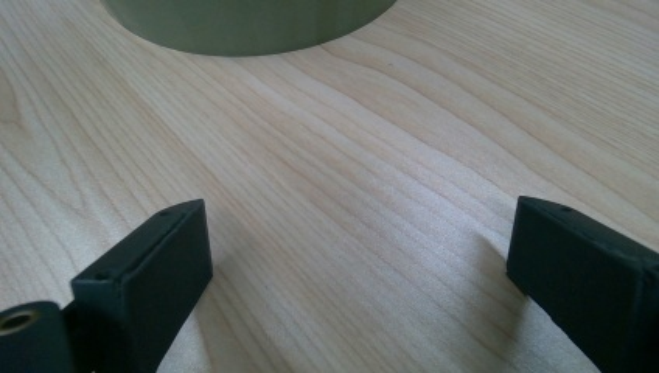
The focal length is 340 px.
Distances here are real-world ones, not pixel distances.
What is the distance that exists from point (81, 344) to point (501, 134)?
131 mm

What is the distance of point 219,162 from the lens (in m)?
0.117

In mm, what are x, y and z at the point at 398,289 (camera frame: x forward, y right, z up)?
(97, 20, -30)

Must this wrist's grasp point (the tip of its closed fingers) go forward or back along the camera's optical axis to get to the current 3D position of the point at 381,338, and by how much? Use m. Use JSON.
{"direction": "back", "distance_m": 0.021}

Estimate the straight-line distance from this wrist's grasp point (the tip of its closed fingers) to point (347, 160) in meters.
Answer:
0.016

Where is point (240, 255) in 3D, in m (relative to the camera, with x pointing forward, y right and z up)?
(0.102, -0.027, -0.021)

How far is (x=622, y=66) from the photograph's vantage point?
0.138m

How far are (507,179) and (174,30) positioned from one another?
136mm

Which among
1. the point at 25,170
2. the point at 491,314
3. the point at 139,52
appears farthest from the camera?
the point at 139,52

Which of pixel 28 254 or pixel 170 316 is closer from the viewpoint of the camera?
pixel 170 316

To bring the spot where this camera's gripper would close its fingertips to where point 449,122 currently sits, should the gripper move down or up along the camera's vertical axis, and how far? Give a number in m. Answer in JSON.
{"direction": "up", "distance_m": 0.030}

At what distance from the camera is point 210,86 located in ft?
0.439

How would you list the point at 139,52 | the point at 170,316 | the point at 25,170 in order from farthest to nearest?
the point at 139,52, the point at 25,170, the point at 170,316

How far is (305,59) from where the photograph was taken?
0.461 ft

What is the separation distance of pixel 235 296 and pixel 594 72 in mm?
161

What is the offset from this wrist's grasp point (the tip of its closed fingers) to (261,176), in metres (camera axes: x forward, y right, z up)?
(0.002, -0.031, 0.010)

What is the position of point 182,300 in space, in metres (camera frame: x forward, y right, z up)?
(0.071, -0.031, -0.024)

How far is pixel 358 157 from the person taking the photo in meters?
0.118

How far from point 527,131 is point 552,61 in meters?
0.041

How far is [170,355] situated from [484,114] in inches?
5.08

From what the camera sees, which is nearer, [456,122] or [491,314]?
[491,314]

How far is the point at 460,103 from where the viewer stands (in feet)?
0.424

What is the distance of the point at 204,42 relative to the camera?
136 millimetres

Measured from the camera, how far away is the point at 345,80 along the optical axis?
0.135 metres

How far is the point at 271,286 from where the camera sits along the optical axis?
0.320 feet

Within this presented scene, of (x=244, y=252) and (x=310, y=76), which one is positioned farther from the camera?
(x=310, y=76)
